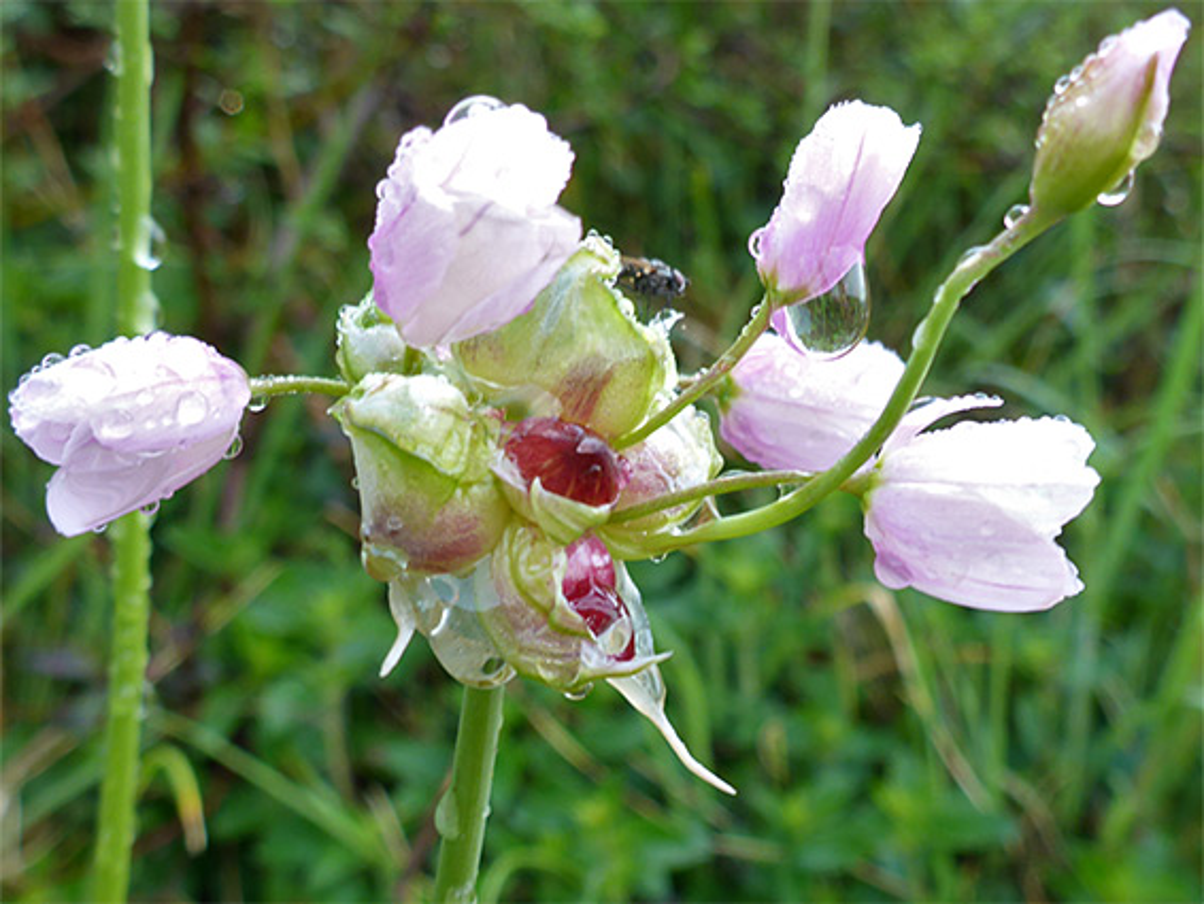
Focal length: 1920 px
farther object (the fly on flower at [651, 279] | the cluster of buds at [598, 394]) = the fly on flower
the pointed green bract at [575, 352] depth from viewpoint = 91 millimeters
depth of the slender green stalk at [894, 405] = 82 millimeters
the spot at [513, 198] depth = 85 millimeters
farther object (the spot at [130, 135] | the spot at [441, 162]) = the spot at [130, 135]
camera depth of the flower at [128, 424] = 88 millimeters
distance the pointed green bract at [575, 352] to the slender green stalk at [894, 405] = 17 millimeters
